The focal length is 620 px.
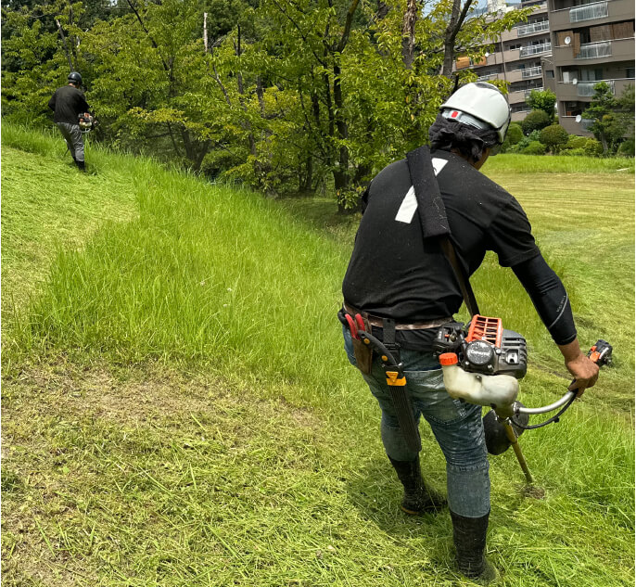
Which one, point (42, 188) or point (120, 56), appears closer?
point (42, 188)

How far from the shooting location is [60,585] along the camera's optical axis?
2.40 metres

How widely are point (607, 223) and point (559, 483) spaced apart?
37.0 feet

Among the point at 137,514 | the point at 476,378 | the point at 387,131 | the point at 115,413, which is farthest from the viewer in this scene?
the point at 387,131

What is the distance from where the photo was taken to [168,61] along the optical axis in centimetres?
1773

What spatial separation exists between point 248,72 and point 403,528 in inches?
451

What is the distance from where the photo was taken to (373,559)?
110 inches

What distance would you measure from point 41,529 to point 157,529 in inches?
18.8

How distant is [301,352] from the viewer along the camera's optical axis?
15.0 feet

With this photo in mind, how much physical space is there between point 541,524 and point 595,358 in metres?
1.18

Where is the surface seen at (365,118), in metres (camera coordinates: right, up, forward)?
(0.94, 3.46, 12.17)

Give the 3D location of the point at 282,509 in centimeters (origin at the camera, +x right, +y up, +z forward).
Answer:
(-17, -105, 300)

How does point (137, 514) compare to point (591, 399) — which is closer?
point (137, 514)

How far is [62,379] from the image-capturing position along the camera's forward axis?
3.48 m

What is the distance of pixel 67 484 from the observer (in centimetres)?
283

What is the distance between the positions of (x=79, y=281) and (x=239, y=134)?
10.9 m

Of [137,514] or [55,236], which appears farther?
[55,236]

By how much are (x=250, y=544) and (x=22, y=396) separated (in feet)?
4.90

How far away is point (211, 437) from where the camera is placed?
11.1ft

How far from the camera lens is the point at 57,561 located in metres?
2.49

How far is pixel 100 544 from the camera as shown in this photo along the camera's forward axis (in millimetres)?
2594

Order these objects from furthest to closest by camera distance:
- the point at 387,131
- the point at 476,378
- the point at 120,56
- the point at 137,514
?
the point at 120,56, the point at 387,131, the point at 137,514, the point at 476,378

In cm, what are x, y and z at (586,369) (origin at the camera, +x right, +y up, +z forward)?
(107, -30, 246)
